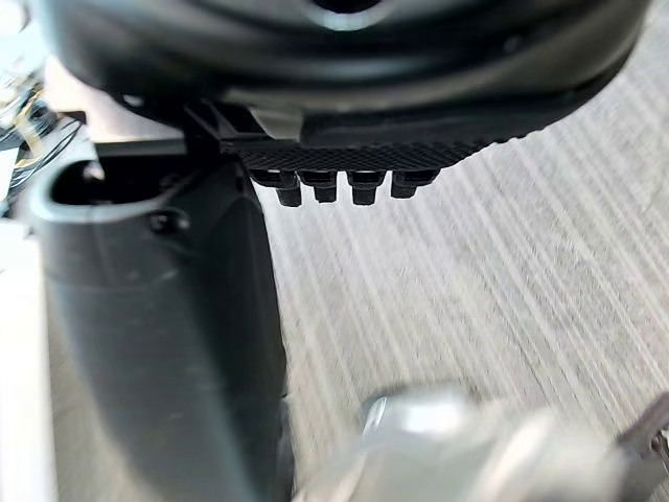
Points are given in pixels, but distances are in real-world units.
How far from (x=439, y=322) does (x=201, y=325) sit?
2.137ft

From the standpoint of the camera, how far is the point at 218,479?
0.223 feet

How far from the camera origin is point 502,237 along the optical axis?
0.65 m

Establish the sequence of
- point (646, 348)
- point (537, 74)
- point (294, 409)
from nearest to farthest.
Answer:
point (537, 74) → point (646, 348) → point (294, 409)

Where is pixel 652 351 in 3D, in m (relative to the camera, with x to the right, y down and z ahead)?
(0.536, 0.164, 0.542)

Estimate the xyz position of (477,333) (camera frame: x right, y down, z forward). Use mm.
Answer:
(267, 150, 627)

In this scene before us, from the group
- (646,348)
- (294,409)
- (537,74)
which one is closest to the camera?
(537,74)

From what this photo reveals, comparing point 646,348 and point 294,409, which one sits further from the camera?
point 294,409

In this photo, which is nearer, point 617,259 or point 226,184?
point 226,184

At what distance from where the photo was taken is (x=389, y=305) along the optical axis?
689 millimetres

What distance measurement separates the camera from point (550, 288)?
60.8 cm

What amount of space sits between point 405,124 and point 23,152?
1.65 meters

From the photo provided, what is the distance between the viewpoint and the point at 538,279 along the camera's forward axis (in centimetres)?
61.6

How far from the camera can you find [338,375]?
688 millimetres

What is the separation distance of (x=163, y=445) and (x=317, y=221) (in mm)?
738

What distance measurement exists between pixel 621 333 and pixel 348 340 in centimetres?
50.2

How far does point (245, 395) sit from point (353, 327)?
0.65 meters

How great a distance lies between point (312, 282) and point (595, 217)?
593 mm

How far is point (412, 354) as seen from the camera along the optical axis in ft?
2.15

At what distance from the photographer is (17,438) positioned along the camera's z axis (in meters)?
0.78

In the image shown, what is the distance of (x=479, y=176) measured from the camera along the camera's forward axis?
692 millimetres

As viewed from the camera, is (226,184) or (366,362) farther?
(366,362)

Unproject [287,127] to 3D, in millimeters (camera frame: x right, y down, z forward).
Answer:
(-10, -24, 58)
